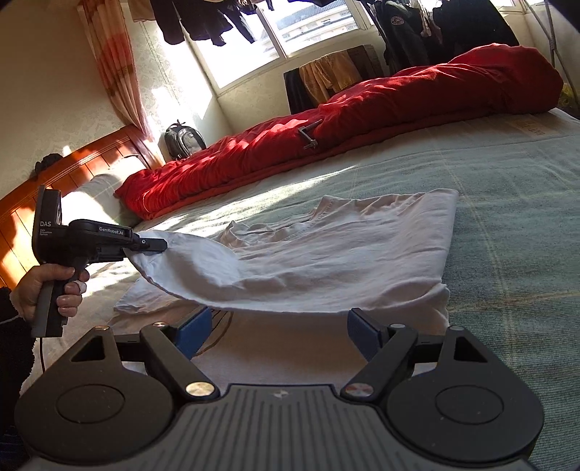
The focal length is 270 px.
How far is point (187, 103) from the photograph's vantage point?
203.8 centimetres

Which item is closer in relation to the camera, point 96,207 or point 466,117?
point 466,117

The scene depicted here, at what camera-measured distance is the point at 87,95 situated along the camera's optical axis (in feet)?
3.862

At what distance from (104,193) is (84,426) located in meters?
1.405

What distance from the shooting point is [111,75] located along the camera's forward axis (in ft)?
4.084

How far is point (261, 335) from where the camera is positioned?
8.64 inches

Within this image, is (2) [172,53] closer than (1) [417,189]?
No

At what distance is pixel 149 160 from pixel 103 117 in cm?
45.8

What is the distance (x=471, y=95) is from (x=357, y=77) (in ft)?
3.779

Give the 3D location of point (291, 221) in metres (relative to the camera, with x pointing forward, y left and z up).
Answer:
(0.406, -0.017, 0.043)

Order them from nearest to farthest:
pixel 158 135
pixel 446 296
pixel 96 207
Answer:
1. pixel 446 296
2. pixel 96 207
3. pixel 158 135

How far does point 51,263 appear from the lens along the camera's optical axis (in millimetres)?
235

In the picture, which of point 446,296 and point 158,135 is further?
point 158,135

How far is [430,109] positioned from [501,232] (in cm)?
47.5

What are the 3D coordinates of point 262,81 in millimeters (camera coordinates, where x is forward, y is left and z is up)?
(2139, 172, 1547)

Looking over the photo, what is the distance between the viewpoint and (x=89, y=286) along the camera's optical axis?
0.658 metres

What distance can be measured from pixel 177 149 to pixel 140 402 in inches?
78.75

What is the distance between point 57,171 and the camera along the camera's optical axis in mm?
1010

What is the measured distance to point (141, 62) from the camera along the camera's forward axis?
156.5 cm

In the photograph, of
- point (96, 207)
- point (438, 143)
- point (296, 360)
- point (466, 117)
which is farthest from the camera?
point (96, 207)

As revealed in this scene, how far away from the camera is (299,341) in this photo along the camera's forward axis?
7.68 inches

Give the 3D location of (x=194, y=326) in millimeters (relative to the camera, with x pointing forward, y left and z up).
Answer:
(110, 37, -33)

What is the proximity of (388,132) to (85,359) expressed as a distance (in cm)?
68.1
